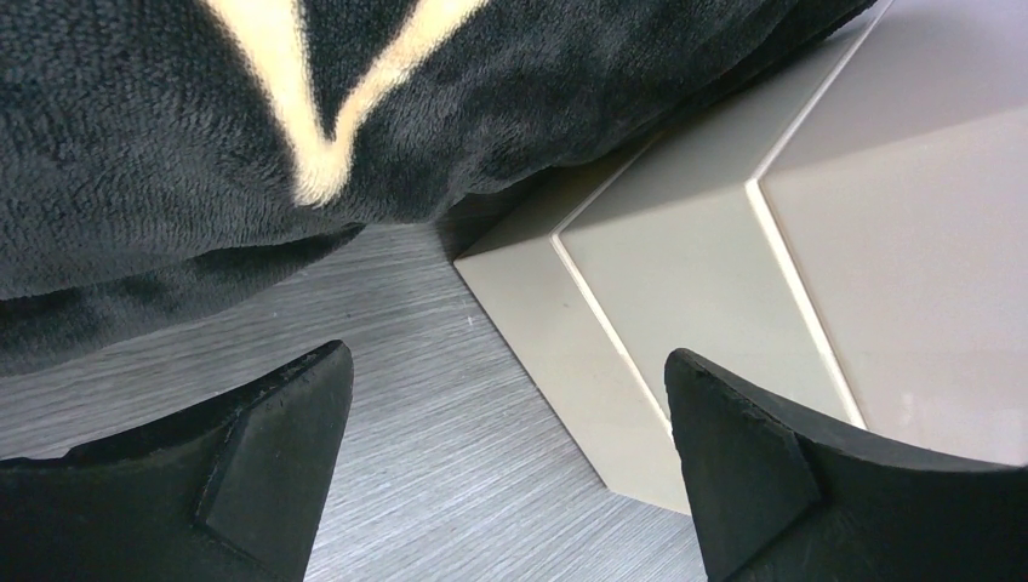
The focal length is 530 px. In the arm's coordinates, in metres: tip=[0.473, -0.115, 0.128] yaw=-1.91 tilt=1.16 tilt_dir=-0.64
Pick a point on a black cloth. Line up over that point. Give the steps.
Black cloth: at (159, 217)
Going straight down, the gripper lands at: (368, 371)
Error right in the image ≈ -0.085 m
Error up in the image ≈ 0.025 m
Image right, in the arm's axes = (cos(yaw), sin(yaw)) = (cos(-1.91), sin(-1.91)) = (-0.333, -0.943)
Image up, in the arm's axes = (-sin(yaw), cos(yaw)) = (0.943, -0.333)
Move = error right × image right + error up × image up = -0.085 × (-0.333, -0.943) + 0.025 × (0.943, -0.333) = (0.052, 0.072) m
Goal = tip + move = (0.473, -0.115) + (0.052, 0.072) = (0.525, -0.043) m
Distance to move = √(0.052² + 0.072²) = 0.089 m
Lined up already (within 0.02 m)? 0.089 ≥ 0.02, so no
